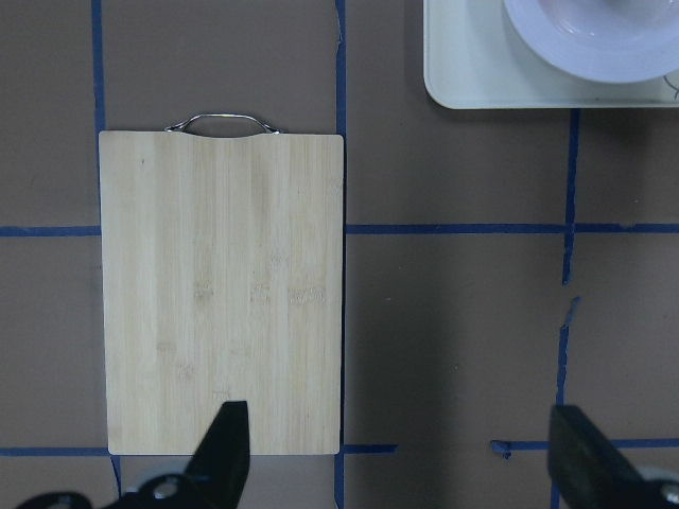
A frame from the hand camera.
The distance between the lens and the surface at (5, 204) is 50.6 centimeters.
The camera is separated from the surface at (258, 88) by 49.9 centimeters.
The depth of the surface at (191, 283) is 51.0 centimeters.
From where the picture was taken, the surface at (345, 374) is about 53.2 centimeters away.
The z-distance from the camera to the surface at (144, 478) is 54.1 centimeters.
The Euclidean distance from the surface at (5, 204) to the surface at (345, 374) measures 39.7 centimeters.
The 3D distance between the surface at (460, 488) and the surface at (144, 478) comes to 35.2 centimeters.
The z-distance from the camera to the surface at (451, 233) is 51.8 centimeters.
